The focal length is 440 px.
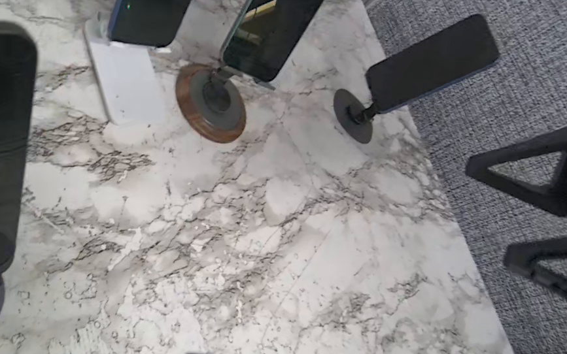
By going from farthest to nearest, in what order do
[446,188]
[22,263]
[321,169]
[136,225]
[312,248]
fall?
[446,188], [321,169], [312,248], [136,225], [22,263]

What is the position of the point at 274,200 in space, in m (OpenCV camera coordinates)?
(-0.014, 0.026, 0.504)

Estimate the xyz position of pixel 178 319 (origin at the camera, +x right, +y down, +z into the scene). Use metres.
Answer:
(-0.090, 0.113, 0.360)

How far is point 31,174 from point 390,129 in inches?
22.82

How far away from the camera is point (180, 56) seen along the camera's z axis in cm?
48.8

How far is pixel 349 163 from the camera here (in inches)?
25.34

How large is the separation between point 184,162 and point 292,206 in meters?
0.146

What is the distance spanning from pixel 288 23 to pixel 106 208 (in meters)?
0.237

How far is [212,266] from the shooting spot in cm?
40.8

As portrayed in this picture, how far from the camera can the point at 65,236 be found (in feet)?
1.036

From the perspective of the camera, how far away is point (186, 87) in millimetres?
461

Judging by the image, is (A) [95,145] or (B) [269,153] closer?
(A) [95,145]

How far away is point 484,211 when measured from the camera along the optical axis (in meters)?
0.848

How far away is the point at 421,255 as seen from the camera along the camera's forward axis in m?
0.677

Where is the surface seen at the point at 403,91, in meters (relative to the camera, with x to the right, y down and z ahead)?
(0.149, -0.106, 0.642)

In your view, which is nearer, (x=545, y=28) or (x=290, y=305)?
(x=290, y=305)

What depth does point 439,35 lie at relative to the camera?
0.628 m

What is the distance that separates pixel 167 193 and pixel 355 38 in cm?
52.2

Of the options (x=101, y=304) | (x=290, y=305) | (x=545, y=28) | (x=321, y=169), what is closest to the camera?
(x=101, y=304)

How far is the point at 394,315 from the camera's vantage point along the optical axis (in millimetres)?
576

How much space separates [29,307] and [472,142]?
2.529 feet

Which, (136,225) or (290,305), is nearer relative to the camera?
(136,225)

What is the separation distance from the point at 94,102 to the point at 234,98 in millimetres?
173
